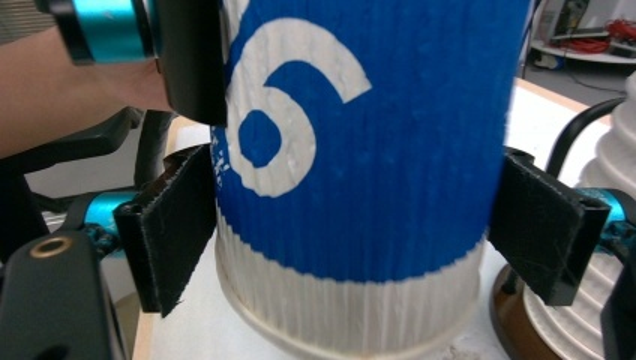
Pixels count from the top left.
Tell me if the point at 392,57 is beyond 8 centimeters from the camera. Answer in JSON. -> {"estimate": false}
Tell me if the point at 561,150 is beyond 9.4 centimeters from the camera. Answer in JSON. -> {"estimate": true}
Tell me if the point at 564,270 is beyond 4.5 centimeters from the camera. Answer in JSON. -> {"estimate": true}
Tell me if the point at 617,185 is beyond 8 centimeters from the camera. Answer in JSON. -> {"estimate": true}
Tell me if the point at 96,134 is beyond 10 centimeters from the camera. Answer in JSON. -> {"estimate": true}
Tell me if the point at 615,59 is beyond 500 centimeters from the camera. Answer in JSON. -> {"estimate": false}
